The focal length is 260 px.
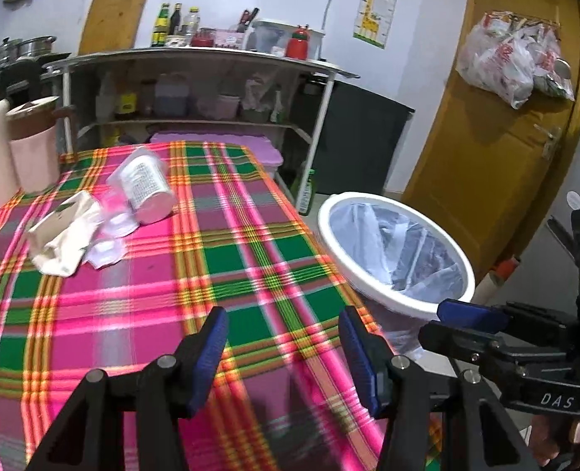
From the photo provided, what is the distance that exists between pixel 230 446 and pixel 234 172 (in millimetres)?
356

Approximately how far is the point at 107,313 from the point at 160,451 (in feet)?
0.536

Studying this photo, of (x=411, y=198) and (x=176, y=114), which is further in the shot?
(x=411, y=198)

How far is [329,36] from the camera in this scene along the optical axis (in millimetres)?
1085

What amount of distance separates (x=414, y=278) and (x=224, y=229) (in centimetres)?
34.3

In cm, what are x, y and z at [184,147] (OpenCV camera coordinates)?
(-18.7, -16.1, 41.5)

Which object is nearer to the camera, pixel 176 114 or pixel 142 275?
pixel 142 275

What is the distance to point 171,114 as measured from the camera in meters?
0.991

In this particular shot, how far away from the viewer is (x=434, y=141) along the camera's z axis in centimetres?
135.7

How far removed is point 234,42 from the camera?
0.919 m

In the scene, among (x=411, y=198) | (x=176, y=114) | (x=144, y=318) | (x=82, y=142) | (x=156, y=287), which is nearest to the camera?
(x=144, y=318)

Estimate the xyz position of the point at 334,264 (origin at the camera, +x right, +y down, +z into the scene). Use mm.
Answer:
(47, 30, 266)

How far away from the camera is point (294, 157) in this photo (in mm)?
1269

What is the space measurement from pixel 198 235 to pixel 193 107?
1032 millimetres

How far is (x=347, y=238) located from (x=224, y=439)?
0.346 meters

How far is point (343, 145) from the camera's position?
53.60 inches

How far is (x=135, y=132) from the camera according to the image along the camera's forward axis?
3.365ft

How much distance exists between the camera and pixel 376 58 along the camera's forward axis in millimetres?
1217

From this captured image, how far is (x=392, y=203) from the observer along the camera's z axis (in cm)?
41.5

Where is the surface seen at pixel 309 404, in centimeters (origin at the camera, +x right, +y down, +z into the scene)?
(1.4, 11.2, 14.4)

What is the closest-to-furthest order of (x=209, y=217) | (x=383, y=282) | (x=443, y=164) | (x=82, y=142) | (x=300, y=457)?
(x=300, y=457)
(x=209, y=217)
(x=383, y=282)
(x=82, y=142)
(x=443, y=164)

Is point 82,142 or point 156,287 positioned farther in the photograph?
point 82,142

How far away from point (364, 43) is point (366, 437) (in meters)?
1.661
